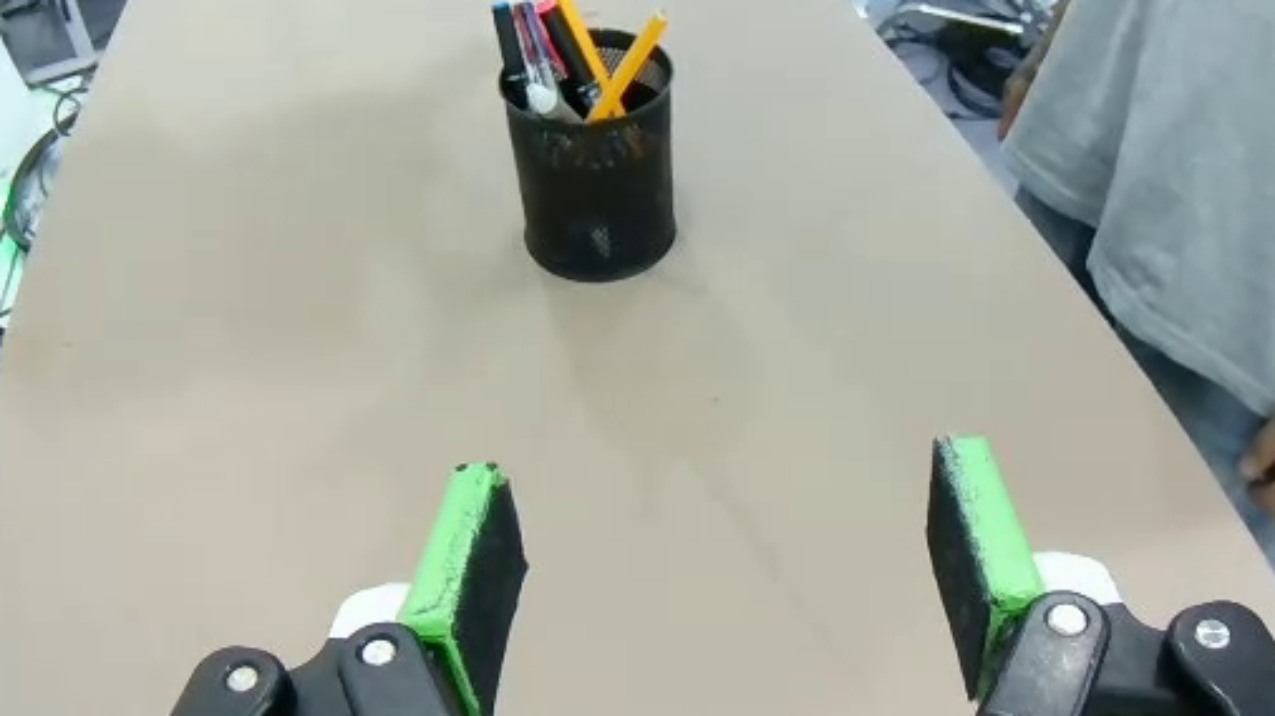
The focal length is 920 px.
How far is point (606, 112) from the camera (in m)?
0.40
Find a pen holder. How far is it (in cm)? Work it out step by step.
Location: (593, 177)
Endpoints: (521, 183), (667, 159)
Size in the image = √((667 − 521)² + (183 − 159)²) = 148 px
Physical size ≈ 7.0 cm
Depth = focal length × physical size ÷ size in the image = 920 × 7.0 ÷ 148 = 43.5 cm
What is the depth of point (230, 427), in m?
0.39
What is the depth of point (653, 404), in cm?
40.0
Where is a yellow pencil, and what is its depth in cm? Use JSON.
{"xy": [611, 107], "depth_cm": 39.6}
